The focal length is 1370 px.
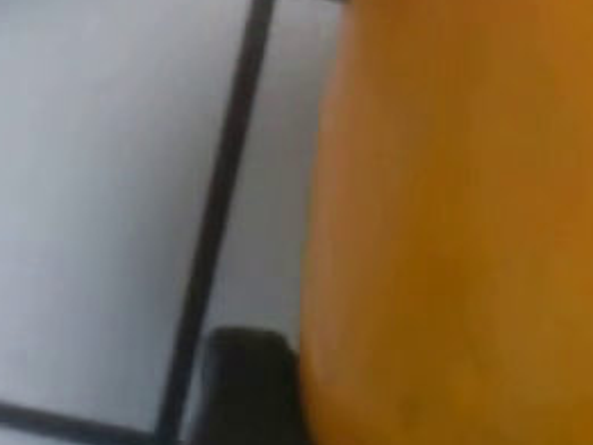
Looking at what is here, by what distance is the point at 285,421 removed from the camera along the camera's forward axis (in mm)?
101

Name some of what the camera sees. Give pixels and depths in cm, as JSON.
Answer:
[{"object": "mango", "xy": [591, 157], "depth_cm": 7.3}]

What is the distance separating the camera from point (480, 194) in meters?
0.078

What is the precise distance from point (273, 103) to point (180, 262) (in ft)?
0.079

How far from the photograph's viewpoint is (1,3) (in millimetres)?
170

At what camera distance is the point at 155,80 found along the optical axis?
0.176 meters

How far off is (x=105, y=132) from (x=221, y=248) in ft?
0.070

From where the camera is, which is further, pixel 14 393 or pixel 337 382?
pixel 14 393

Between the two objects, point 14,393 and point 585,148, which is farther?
point 14,393

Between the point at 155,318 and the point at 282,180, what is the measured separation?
2.5 cm

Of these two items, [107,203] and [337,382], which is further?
[107,203]

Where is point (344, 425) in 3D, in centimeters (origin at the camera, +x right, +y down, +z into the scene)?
(0.3, 1.3, 9.0)

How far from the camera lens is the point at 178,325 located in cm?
17.9

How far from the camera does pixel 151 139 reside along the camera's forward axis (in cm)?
17.6

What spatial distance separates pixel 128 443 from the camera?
7.08 inches

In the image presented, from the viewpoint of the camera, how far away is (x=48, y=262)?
17.5 centimetres

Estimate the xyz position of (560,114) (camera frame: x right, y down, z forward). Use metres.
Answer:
(0.014, -0.006, 0.074)

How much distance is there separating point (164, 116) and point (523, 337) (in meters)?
0.107
